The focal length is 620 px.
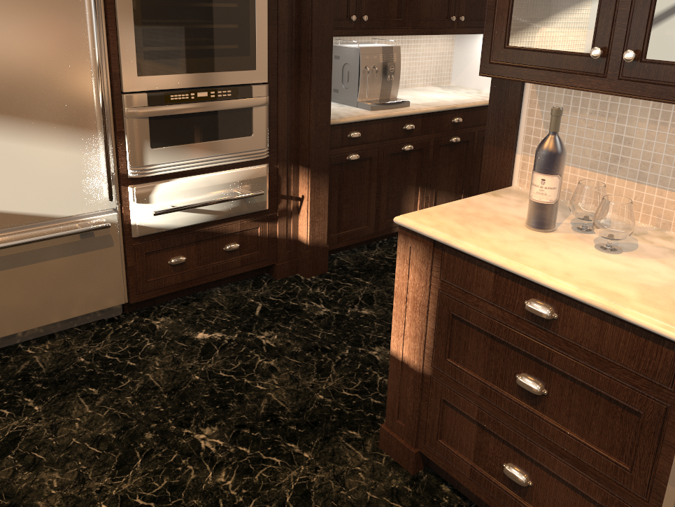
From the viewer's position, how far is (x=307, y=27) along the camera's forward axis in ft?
10.2

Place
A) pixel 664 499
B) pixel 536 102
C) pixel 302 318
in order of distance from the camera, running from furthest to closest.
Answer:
pixel 302 318 > pixel 536 102 > pixel 664 499

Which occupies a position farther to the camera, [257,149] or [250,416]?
[257,149]

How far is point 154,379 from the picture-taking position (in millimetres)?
2684

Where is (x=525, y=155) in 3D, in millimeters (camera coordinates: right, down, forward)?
(700, -363, 2280)

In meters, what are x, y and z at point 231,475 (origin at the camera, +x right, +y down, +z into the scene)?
(-0.37, 0.76, 2.19)

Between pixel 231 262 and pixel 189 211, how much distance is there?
43 cm

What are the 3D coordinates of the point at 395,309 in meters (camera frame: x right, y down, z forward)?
(0.20, 0.19, 2.12)

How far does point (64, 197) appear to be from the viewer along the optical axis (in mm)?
2695

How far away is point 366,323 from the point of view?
3176mm

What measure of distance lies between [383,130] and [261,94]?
92 cm

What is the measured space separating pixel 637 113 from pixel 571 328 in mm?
788

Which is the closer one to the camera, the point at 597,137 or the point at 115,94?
the point at 597,137

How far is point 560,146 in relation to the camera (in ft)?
5.89

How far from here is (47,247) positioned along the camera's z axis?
2.73m

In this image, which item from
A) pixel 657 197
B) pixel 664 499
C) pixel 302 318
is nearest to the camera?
pixel 664 499

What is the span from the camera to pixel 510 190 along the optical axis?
229cm

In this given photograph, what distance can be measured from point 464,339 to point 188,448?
1099 millimetres

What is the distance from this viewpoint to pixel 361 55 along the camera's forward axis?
145 inches

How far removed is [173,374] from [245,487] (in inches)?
29.3

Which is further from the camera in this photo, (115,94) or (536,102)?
(115,94)

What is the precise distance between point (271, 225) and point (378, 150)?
84cm

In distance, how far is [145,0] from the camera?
8.56 ft
